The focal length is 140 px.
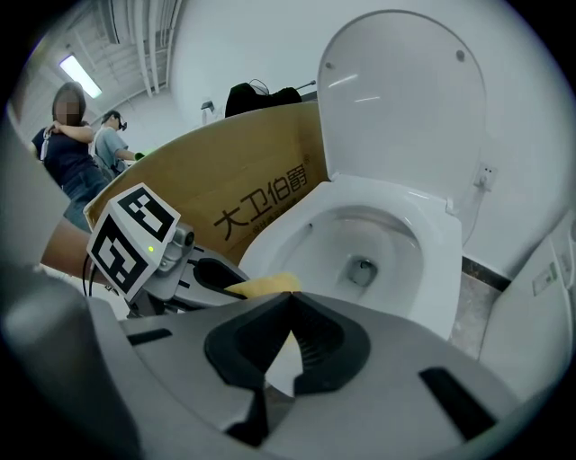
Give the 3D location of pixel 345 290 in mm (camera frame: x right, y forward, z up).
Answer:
(156, 361, -185)

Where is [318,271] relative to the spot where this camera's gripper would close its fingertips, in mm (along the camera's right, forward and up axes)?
(80, 258, -70)

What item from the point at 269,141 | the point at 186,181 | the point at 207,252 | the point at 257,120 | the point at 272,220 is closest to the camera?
the point at 207,252

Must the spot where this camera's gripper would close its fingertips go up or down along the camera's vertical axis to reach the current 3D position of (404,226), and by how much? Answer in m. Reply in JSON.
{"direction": "up", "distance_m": 0.055}

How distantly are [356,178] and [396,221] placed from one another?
15.1cm

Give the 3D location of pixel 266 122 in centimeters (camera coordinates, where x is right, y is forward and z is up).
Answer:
(-6.5, 29.7, 27.3)

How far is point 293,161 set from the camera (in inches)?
16.15

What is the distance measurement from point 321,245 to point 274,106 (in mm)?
405

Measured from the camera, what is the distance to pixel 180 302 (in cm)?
10.0

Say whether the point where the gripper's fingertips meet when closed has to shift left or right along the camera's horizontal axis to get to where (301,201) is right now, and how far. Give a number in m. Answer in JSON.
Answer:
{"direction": "right", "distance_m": 0.033}

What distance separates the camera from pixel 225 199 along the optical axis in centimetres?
31.5

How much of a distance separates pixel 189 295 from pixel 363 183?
0.385 meters

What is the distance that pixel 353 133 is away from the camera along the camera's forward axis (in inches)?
10.49

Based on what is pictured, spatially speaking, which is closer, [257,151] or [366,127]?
[366,127]

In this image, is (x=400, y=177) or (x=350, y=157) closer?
(x=400, y=177)

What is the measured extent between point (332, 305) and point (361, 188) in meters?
0.303

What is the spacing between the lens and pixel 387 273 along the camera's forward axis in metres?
0.307

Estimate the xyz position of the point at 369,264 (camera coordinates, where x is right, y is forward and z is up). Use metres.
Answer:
(0.277, 0.439, -0.132)

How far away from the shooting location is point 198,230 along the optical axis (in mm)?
293

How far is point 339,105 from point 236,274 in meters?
0.402

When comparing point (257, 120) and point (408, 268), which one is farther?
point (257, 120)

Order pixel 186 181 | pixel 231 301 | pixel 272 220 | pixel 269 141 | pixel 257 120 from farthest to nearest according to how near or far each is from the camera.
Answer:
pixel 272 220 → pixel 269 141 → pixel 257 120 → pixel 186 181 → pixel 231 301

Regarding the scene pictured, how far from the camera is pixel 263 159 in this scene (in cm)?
34.2

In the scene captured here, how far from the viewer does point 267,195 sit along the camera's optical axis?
392mm

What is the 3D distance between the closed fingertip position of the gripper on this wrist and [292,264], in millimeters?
229

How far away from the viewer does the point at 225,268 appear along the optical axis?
172mm

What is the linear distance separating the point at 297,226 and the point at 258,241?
0.087 meters
